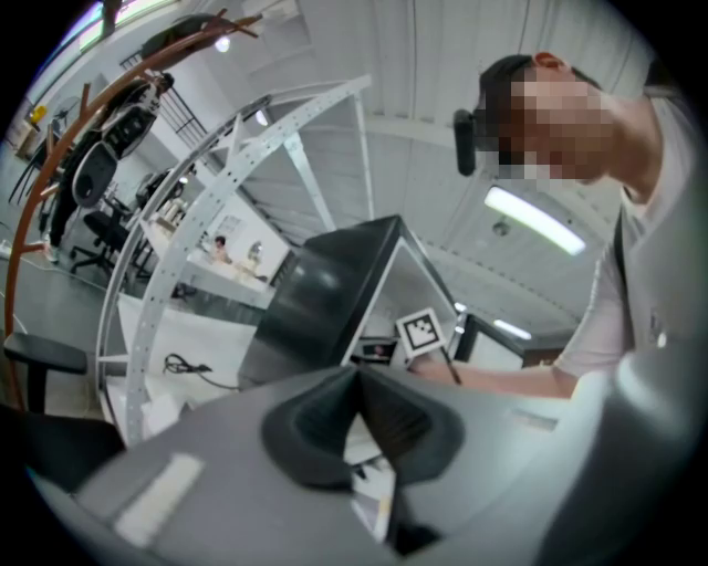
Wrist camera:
**Give the depth of pixel (314,283) relative to the camera. (Unit: m)**
The camera is 0.290m from pixel (314,283).

**Give the depth of pixel (451,310) relative to the camera. (Unit: m)**
The camera is 0.411m from pixel (451,310).

**Give the depth of pixel (300,209) relative to the camera. (Unit: m)**
The camera is 0.679m from pixel (300,209).

**Give the depth of the metal rack near (221,189) relative to the camera. (Unit: m)**
The camera is 0.261m from the metal rack near (221,189).

**Give the depth of pixel (428,356) relative to the camera. (Unit: m)**
The camera is 0.277m from pixel (428,356).

**Give the depth of pixel (409,209) relative to the camera. (Unit: m)**
The camera is 2.250m from pixel (409,209).

**Compute the depth of pixel (225,230) in camera coordinates. (Unit: m)**
3.436m from the camera.

**How far does pixel (283,261) lie from the point of view of this shot? (Unit: m)**
Depth: 3.987m.

